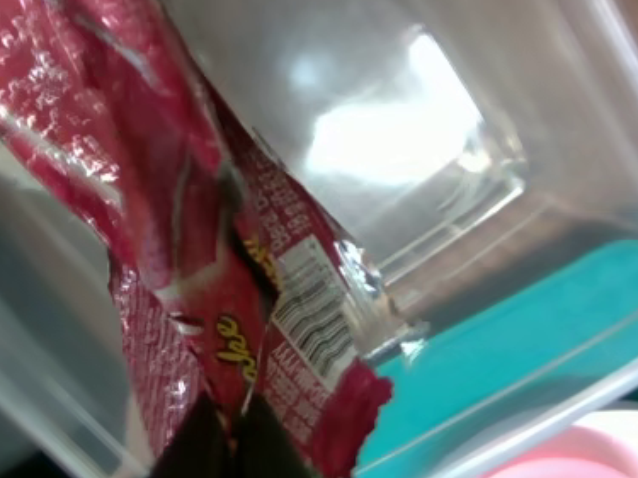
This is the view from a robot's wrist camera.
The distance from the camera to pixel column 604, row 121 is 24.7 centimeters.
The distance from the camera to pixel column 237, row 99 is 22.6 centimeters.
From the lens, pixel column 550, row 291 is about 27.1 centimeters away.
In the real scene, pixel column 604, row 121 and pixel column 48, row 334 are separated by 26.9 centimeters, point to point.
